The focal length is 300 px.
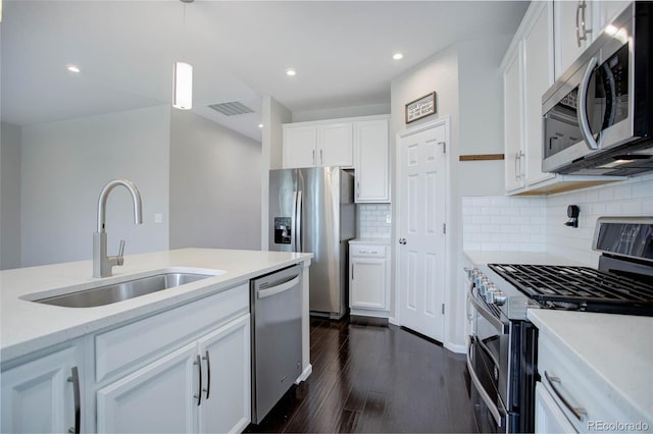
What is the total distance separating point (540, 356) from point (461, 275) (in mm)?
1811

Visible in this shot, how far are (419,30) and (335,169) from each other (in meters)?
1.57

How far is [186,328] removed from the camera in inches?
44.3

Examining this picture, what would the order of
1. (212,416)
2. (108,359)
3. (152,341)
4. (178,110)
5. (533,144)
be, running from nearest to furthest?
(108,359) < (152,341) < (212,416) < (533,144) < (178,110)

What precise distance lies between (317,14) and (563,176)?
2005mm

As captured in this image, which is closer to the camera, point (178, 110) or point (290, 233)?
point (290, 233)

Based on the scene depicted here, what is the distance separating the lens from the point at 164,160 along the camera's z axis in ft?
13.6

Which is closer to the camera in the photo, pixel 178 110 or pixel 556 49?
pixel 556 49

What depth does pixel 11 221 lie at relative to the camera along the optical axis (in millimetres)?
4945

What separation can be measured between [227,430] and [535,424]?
1.22 metres

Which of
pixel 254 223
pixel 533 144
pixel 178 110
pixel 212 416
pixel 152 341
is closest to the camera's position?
pixel 152 341

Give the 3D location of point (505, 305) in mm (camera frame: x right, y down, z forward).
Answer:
(589, 290, 971)

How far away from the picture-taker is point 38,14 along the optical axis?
2.25m

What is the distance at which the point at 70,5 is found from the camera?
215 centimetres

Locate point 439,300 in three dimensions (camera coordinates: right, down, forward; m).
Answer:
(1.04, 0.77, 2.73)

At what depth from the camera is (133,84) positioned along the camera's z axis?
3496 mm

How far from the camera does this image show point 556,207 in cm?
214

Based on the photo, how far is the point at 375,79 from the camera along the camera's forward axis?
11.1 ft

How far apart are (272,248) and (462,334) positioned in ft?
7.47

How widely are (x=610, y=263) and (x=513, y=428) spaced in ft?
3.03

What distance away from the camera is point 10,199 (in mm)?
4941

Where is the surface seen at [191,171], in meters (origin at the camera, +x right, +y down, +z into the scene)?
(-2.07, -0.70, 4.53)

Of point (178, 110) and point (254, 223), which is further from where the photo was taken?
point (254, 223)
